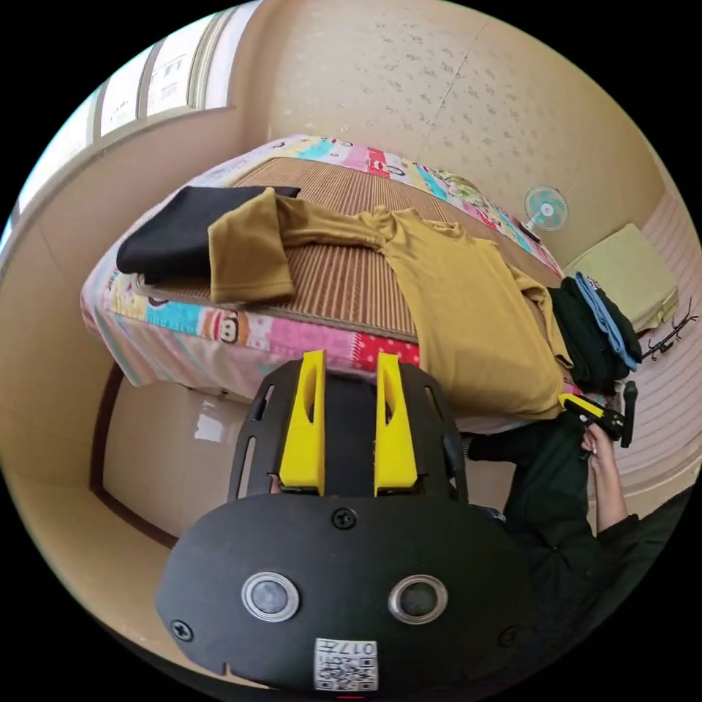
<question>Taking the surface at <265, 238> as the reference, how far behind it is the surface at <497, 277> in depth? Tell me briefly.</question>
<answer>About 17.1 centimeters further away.</answer>
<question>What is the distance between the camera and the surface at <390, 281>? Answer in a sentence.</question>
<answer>Its depth is about 31.9 centimeters.</answer>
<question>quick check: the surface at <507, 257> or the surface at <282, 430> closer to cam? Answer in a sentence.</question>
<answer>It's the surface at <282, 430>.</answer>
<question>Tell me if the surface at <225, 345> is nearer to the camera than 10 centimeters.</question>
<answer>No.</answer>
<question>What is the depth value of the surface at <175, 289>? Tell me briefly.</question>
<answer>Roughly 21.6 centimeters from the viewpoint.</answer>
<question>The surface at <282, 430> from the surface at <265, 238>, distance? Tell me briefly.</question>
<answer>Best guess: 25.5 centimeters.</answer>
